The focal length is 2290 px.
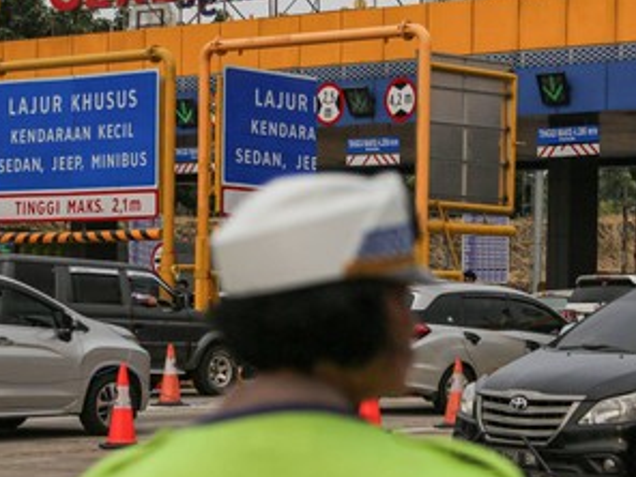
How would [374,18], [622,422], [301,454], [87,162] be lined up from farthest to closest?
[374,18], [87,162], [622,422], [301,454]

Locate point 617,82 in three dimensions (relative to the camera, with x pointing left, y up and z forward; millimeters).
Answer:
(-5614, 2925, 42657)

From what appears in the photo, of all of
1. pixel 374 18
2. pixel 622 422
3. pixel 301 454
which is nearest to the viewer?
pixel 301 454

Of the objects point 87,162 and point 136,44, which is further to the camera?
point 136,44

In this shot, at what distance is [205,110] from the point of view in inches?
1221

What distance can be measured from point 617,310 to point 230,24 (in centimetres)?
3505

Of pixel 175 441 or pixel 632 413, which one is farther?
pixel 632 413

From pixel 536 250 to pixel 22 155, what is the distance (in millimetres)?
25707

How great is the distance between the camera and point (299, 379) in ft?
8.83

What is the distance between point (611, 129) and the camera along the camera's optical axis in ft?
159

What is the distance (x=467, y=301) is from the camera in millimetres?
25687

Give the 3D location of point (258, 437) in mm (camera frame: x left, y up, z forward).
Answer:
(67, -225, 2594)

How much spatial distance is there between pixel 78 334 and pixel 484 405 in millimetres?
7396

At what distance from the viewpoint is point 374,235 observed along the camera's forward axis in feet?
8.77

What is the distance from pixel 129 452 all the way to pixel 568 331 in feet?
43.4

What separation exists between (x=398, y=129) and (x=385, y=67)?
13.5ft

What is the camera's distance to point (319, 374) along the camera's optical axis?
2.71m

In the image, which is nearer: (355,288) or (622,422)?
(355,288)

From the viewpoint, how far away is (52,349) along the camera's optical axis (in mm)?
21058

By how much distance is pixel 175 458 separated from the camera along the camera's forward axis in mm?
2610

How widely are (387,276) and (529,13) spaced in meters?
42.4

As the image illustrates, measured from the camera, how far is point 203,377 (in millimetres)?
28186

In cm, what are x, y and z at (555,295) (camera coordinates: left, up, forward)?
(-389, -93, 3738)
